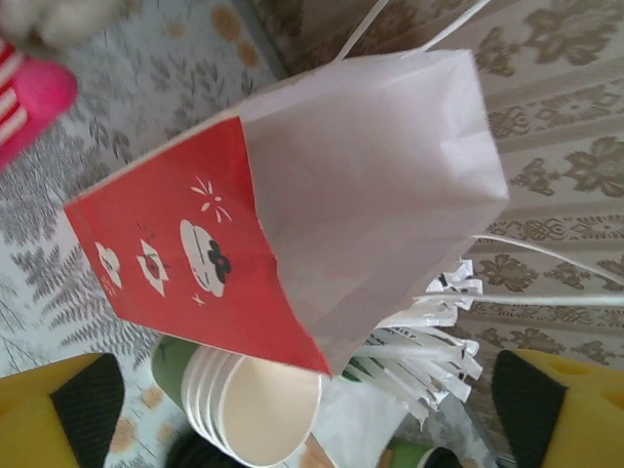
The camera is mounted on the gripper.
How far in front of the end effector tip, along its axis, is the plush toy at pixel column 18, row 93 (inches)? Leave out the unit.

8.0

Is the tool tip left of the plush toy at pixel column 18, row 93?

Nope

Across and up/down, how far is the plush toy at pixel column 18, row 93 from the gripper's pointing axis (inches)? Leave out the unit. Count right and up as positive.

-7.4, 1.4

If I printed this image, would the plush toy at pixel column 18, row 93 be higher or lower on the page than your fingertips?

Higher

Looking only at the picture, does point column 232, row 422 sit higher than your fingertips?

Nope

